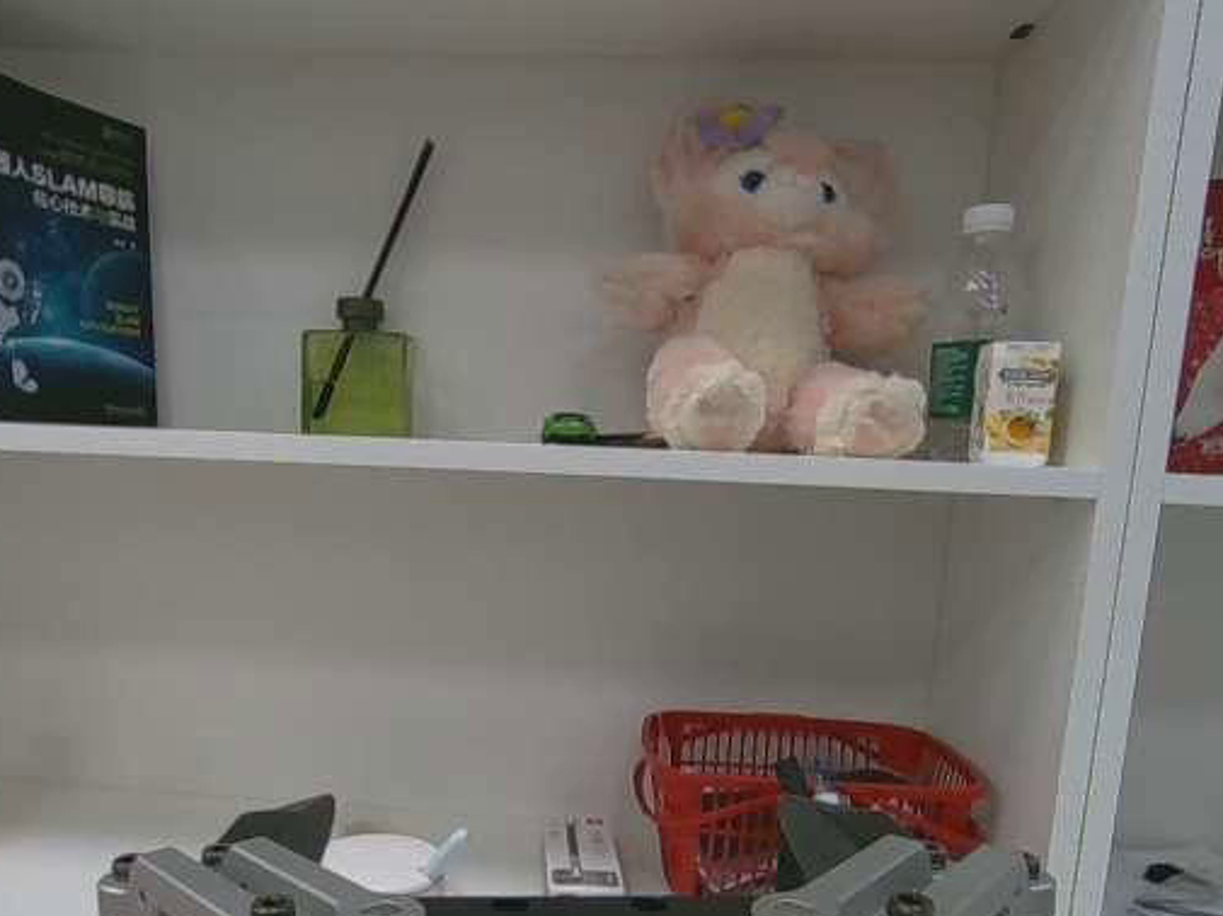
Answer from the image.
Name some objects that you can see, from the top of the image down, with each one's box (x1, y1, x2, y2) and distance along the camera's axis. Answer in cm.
1. pink plush toy: [605, 107, 925, 458], 67.3 cm
2. clear plastic bottle: [925, 204, 1022, 460], 63.7 cm
3. green glass diffuser bottle: [300, 296, 414, 436], 77.5 cm
4. white small box: [971, 342, 1063, 468], 59.5 cm
5. red plastic basket: [635, 710, 988, 897], 66.0 cm
6. white small box: [545, 817, 625, 897], 74.2 cm

